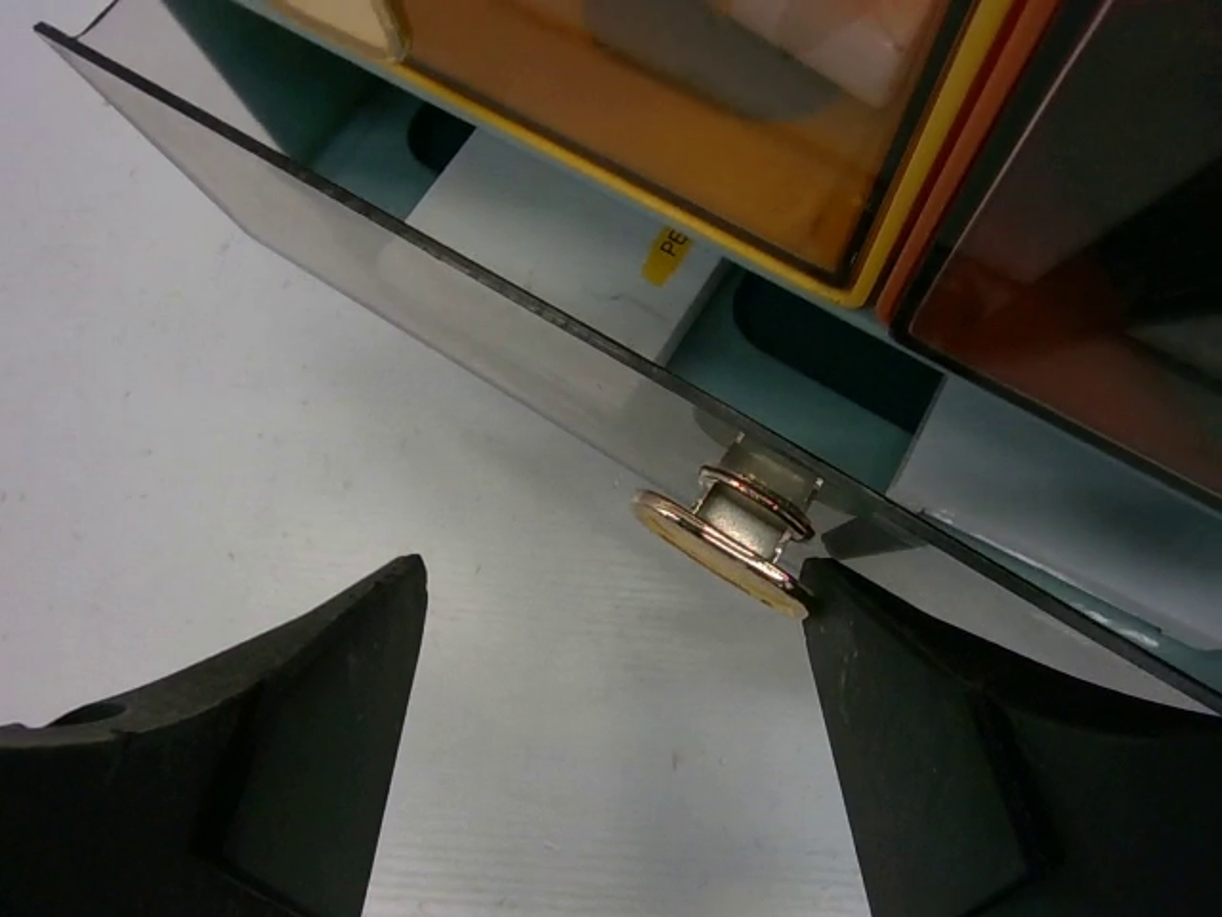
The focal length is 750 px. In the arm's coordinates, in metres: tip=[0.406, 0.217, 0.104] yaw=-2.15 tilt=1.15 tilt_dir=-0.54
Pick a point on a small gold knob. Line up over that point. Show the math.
Small gold knob: at (722, 545)
Where the gripper would land: (648, 633)
Offset right in the picture ≈ 0.023 m
Offset up in the picture ≈ 0.004 m
Picture right, in the arm's axes = (cos(yaw), sin(yaw)) = (cos(-2.15), sin(-2.15)) = (-0.547, -0.837)
Picture up, in the arm's axes = (-sin(yaw), cos(yaw)) = (0.837, -0.547)
Move = offset right * picture right + offset up * picture up = 0.023 * (-0.547, -0.837) + 0.004 * (0.837, -0.547) = (-0.009, -0.021) m
New position = tip + move = (0.406, 0.217) + (-0.009, -0.021) = (0.397, 0.196) m
Distance to move = sqrt((-0.009)^2 + (-0.021)^2) = 0.023 m
Lined up before the move (within 0.02 m)? 0.023 >= 0.02, so no
